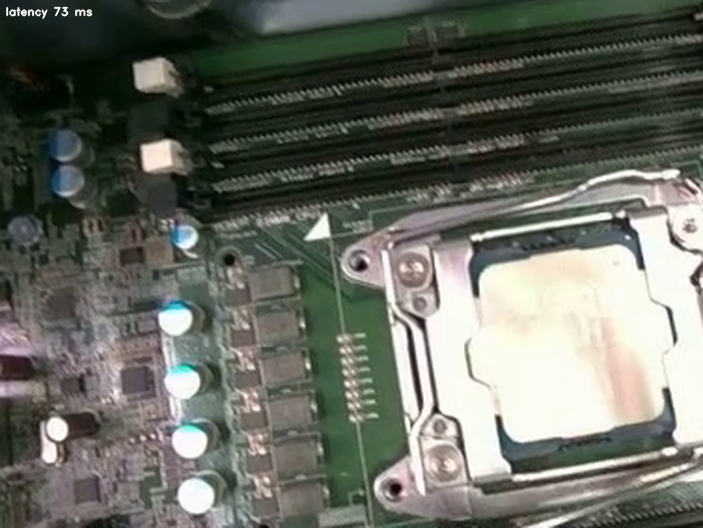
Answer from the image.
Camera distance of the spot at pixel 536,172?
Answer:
about 185 millimetres
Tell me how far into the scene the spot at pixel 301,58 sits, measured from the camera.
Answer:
about 195 millimetres
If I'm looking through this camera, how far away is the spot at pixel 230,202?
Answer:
about 188 millimetres
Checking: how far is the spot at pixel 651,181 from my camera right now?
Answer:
about 180 millimetres
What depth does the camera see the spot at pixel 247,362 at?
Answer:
about 184 millimetres
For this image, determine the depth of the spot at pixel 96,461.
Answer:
about 185 millimetres
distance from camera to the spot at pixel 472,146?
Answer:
about 187 millimetres
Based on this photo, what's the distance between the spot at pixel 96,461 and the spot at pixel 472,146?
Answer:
about 120 millimetres
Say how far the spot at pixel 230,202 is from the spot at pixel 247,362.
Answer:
about 40 millimetres
